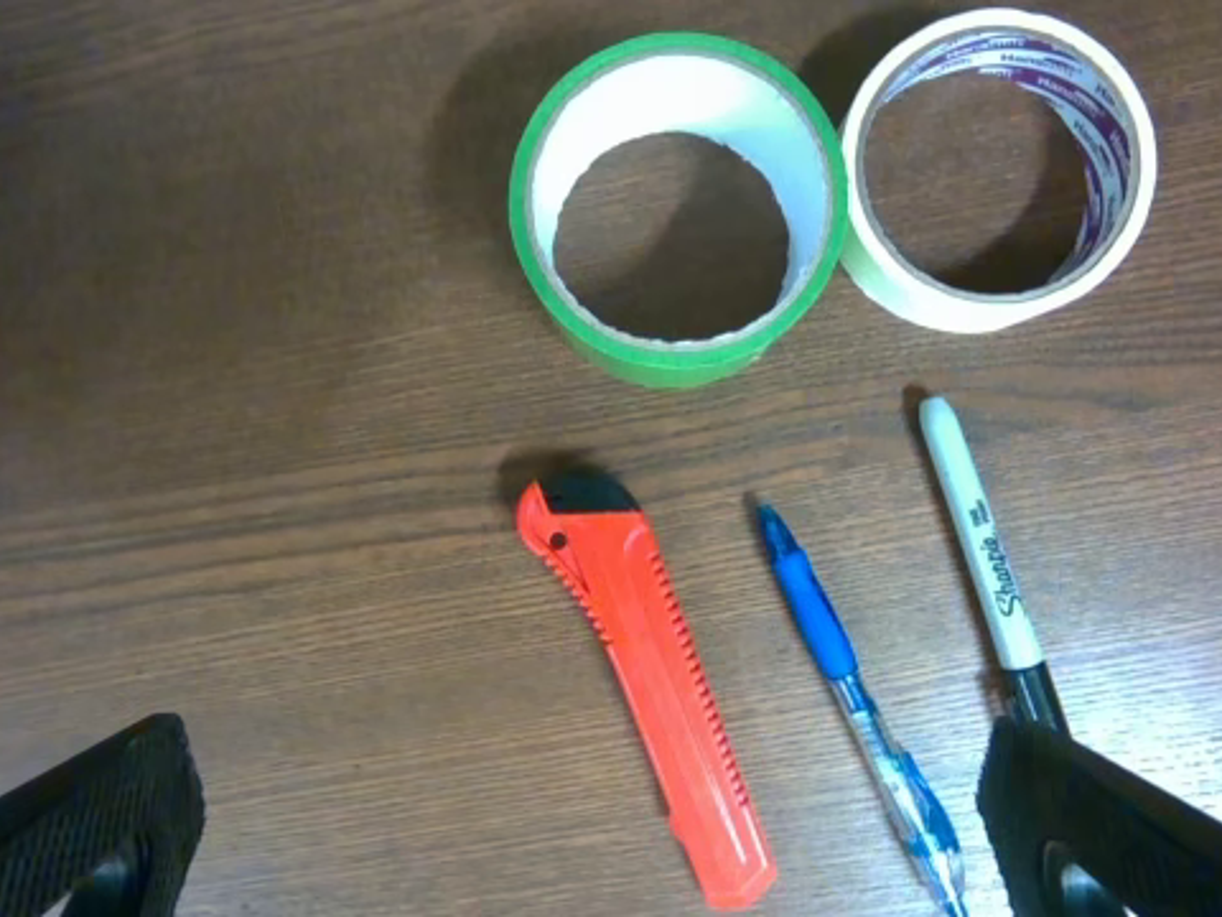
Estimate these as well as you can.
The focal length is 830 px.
Q1. Which side of the orange box cutter, right or left in the image, would need padding to protect it from a sideways knock against the white tape roll at x=1014, y=47?
[A] right
[B] left
A1. [A]

Q2. Would shifting the orange box cutter a little to the right in the picture bring it closer to the white tape roll at x=1014, y=47 there?
[A] yes
[B] no
A2. [A]

Q3. If this image were a map with north pointing down, which of the white tape roll at x=1014, y=47 or the orange box cutter would lie further north?
[A] the white tape roll
[B] the orange box cutter
A3. [B]

